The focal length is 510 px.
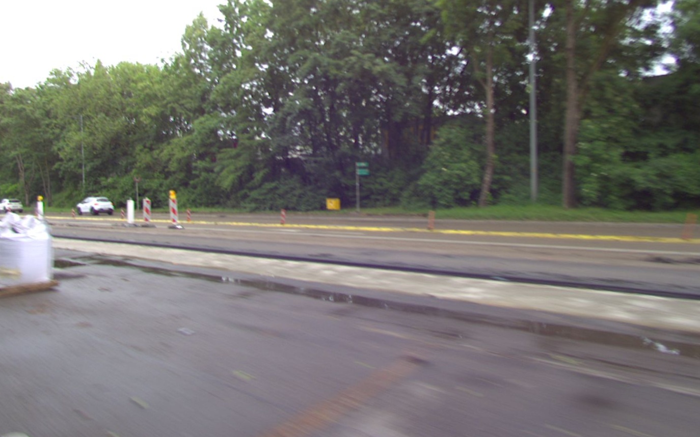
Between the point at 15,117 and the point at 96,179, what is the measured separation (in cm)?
1709

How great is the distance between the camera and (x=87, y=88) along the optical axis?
4462cm

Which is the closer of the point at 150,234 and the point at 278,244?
the point at 278,244

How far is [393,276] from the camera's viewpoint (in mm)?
9389

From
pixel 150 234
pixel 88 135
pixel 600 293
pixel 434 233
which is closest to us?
pixel 600 293

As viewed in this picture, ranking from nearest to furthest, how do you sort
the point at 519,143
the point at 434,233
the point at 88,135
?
1. the point at 434,233
2. the point at 519,143
3. the point at 88,135

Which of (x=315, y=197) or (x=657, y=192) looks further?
(x=315, y=197)

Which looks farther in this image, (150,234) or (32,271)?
(150,234)

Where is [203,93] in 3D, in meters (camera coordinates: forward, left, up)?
(42.44, 12.67, 10.42)

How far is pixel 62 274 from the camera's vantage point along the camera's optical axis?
1011 cm

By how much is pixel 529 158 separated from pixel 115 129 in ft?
115

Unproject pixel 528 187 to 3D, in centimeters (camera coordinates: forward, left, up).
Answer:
(2505, -839, 145)

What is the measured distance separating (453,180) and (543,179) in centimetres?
432

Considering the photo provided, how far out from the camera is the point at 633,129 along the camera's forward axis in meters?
23.1

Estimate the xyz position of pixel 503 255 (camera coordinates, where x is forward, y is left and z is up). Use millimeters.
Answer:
(11565, -3318, -769)

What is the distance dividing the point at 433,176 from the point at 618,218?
874cm

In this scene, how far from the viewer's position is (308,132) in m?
36.5

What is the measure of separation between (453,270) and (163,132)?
142ft

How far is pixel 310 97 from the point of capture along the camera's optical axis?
29153mm

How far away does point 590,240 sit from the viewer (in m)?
14.4

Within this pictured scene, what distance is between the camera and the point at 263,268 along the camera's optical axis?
10847 millimetres

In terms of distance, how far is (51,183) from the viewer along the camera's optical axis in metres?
59.2

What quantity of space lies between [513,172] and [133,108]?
37544mm
